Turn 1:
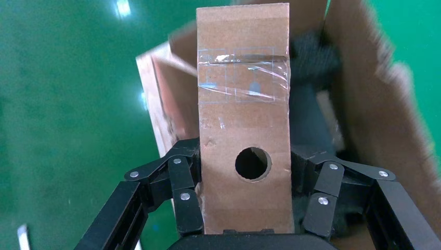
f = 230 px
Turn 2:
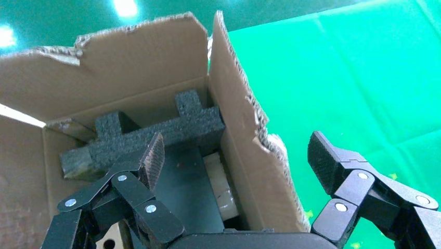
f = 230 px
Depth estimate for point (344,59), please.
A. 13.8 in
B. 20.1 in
B
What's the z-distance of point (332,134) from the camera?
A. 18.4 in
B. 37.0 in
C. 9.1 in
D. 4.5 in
A
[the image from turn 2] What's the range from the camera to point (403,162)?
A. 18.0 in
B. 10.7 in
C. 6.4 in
A
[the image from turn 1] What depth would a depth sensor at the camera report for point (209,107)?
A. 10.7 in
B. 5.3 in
B
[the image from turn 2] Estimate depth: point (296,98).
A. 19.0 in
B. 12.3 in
A
